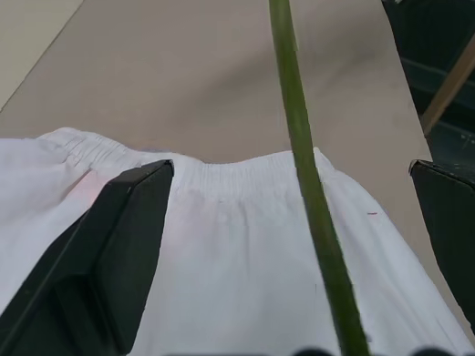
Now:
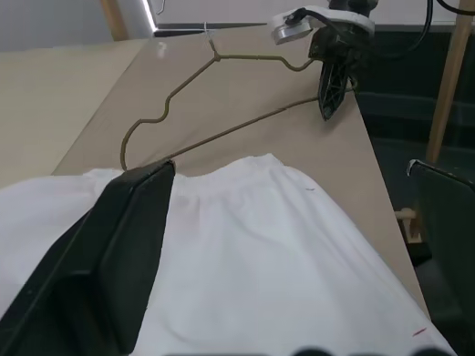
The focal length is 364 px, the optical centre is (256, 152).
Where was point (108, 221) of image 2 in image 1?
on the gripper
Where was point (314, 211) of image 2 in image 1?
[376, 243]
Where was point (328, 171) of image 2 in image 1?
[385, 183]
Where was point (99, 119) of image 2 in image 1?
[70, 46]
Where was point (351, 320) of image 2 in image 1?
out of view
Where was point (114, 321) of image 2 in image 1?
on the gripper
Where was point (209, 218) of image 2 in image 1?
[237, 234]
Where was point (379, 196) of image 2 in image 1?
hidden
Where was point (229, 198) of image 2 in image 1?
[262, 204]
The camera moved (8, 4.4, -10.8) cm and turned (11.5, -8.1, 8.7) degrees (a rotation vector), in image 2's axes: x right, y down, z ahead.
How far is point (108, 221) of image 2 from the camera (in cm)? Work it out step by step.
Same point in image 1: it moves with the camera, so can't triangulate
Estimated depth ≈ 6.8 cm
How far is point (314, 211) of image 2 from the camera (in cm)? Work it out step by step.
Same point in image 1: (376, 243)
Lens distortion: small
Without the rotation = (376, 243) rotated by (-11.5, 8.1, -8.7) degrees = (468, 308)
Disparity in x = 468 - 314 = 154 px
Pixels from centre = 468 - 256 = 212 px
Depth = (focal length * move right - pixels from centre * move ahead) / disparity = (364 * 8 - 212 * (-10.8)) / 154 = (2912 - (-2289.6)) / 154 = 5201.6 / 154 = 33.8 cm
